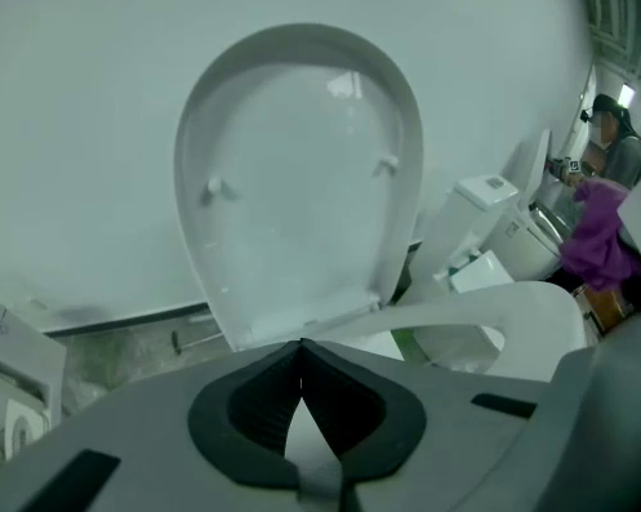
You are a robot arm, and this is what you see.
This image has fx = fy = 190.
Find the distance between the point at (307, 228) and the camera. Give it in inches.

13.5 inches

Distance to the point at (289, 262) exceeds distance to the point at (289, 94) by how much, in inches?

7.2 inches

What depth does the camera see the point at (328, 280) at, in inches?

18.4 inches

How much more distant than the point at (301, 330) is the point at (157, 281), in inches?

7.3 inches

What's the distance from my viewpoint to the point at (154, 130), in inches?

12.5 inches

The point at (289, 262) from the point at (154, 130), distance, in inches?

18.4 inches

